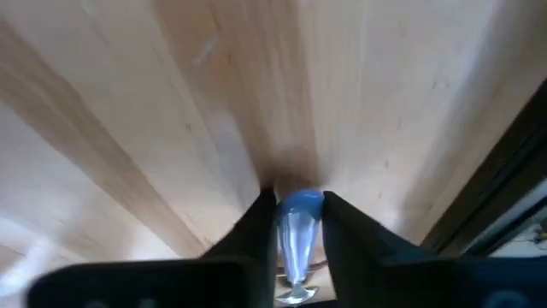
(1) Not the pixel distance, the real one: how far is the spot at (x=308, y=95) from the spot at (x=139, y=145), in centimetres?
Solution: It's about 5.1 centimetres.
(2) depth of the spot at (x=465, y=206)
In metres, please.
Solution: About 0.131 metres from the camera.
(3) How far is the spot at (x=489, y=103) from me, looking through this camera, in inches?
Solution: The depth is 3.4 inches.
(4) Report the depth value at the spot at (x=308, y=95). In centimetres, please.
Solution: Around 7.5 centimetres.
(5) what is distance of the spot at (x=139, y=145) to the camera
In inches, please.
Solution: 3.2 inches, roughly.
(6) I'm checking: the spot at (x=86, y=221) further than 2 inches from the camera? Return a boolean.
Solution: True
